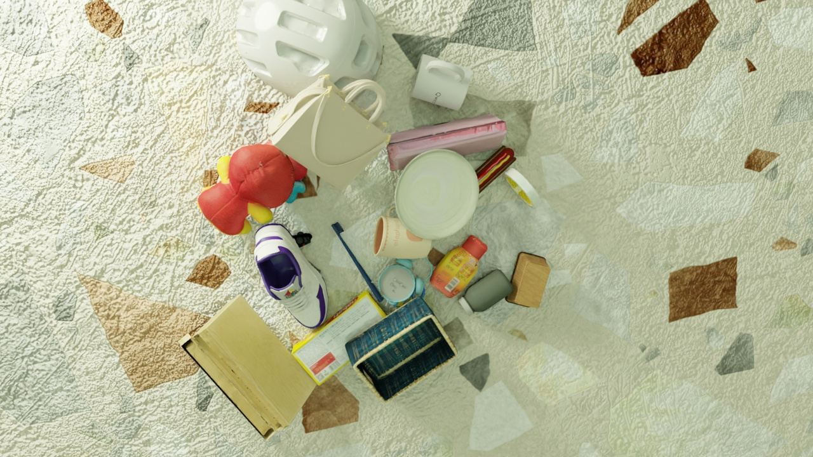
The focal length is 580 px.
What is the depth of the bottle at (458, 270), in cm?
119.9
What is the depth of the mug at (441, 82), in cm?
110.8
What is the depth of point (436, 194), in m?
1.111
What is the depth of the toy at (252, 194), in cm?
108.4
